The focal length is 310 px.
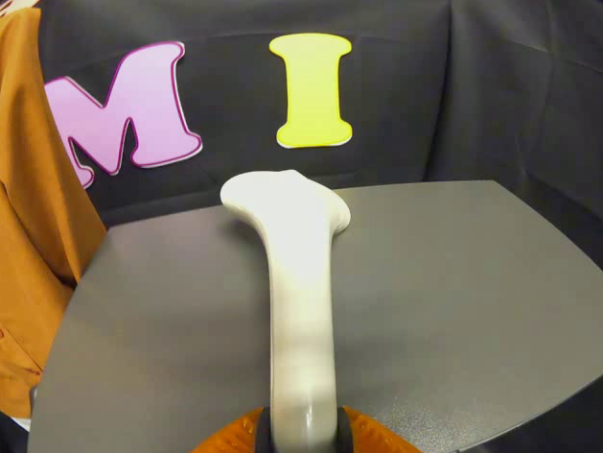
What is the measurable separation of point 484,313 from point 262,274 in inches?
6.87

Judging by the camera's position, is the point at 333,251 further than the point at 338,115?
No

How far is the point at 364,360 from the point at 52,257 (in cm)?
30.4

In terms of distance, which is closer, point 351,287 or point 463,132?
point 351,287

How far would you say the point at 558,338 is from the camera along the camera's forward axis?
0.15 meters

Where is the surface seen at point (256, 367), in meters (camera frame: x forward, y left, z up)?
(0.168, 0.028, -0.095)

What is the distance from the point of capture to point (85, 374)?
163 mm

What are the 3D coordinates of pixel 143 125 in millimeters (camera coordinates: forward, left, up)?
(577, 330, 261)

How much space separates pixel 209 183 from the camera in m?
0.70

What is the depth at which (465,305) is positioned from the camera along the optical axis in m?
0.20

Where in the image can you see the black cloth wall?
[549, 94]

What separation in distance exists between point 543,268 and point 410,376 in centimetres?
17.6

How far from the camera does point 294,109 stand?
0.64 metres

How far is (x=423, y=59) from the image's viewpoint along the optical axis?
0.62 metres

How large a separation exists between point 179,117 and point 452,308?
0.63 meters

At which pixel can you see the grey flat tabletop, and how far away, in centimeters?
[473, 305], 19.7 centimeters

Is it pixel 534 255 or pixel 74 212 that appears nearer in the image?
pixel 534 255

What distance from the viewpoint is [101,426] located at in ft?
0.41

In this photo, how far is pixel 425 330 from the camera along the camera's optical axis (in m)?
0.18

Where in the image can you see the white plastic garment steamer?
(298, 305)
